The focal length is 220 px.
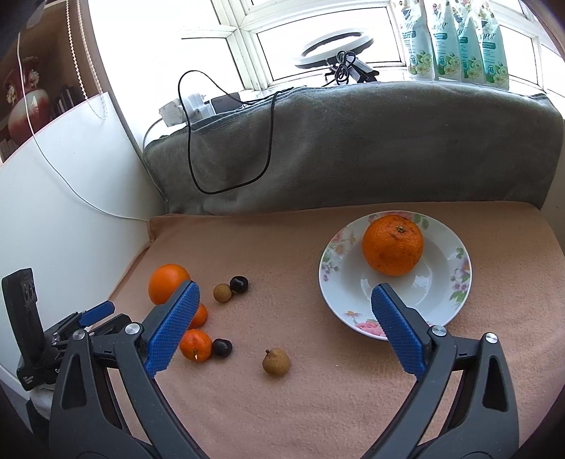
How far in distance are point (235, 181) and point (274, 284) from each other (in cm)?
18.8

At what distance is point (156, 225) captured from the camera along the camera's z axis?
1.511ft

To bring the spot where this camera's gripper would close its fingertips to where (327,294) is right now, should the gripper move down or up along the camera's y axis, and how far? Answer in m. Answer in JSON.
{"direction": "down", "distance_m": 0.038}

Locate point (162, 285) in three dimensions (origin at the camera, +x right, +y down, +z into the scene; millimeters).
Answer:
(-178, 92, 275)

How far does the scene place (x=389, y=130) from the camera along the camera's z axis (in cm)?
23.0

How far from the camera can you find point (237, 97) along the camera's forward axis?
372mm

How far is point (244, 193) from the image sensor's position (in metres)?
0.371

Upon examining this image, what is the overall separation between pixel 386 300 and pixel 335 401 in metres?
0.141

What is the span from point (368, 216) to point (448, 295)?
152mm

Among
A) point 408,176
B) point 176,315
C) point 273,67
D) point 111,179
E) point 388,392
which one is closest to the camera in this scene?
point 176,315

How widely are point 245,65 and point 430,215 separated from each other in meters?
1.020

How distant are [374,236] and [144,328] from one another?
0.726 ft

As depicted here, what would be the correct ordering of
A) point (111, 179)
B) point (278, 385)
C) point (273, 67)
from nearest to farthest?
point (278, 385) → point (111, 179) → point (273, 67)

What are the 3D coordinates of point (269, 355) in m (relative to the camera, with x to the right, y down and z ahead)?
(-0.015, 0.131, 0.188)

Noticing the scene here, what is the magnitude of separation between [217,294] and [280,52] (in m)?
1.086

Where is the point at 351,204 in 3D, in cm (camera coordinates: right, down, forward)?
(10.6, -2.9, 33.0)

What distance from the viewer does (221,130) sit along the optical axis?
0.298 meters

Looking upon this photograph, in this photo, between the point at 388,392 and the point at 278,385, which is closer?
the point at 388,392

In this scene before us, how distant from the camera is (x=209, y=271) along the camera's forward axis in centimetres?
33.8

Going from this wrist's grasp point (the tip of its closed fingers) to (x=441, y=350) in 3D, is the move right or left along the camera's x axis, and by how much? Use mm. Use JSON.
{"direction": "right", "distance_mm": 54}

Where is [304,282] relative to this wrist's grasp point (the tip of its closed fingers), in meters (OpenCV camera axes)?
(0.026, 0.039, 0.142)

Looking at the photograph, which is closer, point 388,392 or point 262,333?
point 388,392

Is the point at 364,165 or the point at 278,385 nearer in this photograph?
the point at 278,385

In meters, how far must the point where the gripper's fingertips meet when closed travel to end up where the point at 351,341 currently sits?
0.127

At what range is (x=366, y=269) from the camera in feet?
0.822

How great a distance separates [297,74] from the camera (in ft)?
2.917

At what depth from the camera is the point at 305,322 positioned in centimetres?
22.8
